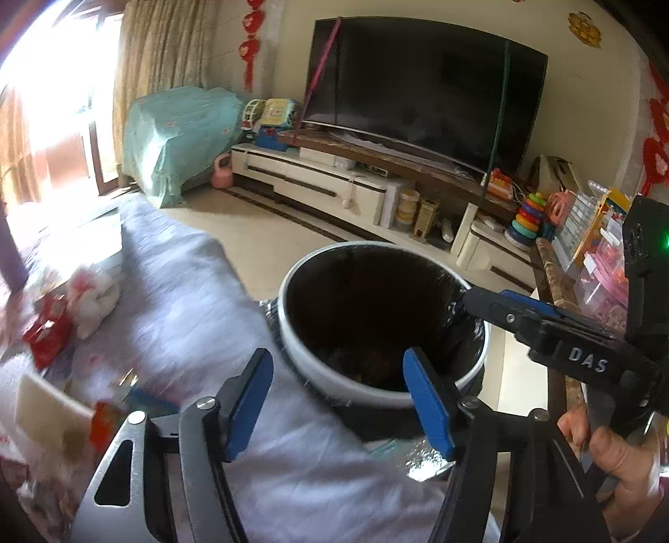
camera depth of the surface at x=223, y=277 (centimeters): 23.1
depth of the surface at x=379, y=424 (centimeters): 16.2
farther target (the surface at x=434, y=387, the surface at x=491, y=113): surface at x=491, y=113
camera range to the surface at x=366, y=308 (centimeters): 30.6
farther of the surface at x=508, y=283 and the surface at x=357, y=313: surface at x=508, y=283
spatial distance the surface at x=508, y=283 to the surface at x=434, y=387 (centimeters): 106.9
